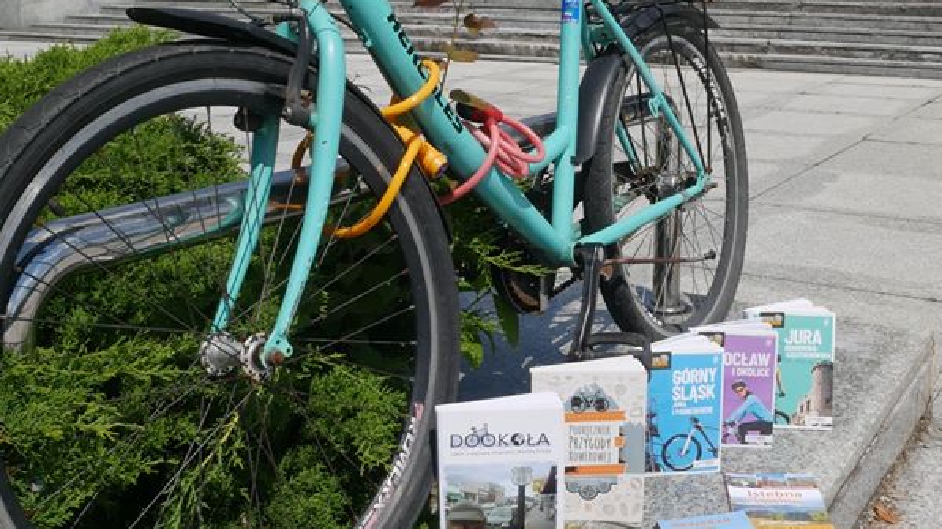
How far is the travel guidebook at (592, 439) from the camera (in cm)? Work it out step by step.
Endpoints: (589, 360), (587, 522)
True size ≈ 35.6 cm
Apparent size = √((589 - 587)² + (522 - 360)²) = 162 px
Focal length ≈ 1110 px
Depth = focal length · true size / apparent size = 1110 · 35.6 / 162 = 243.9 cm
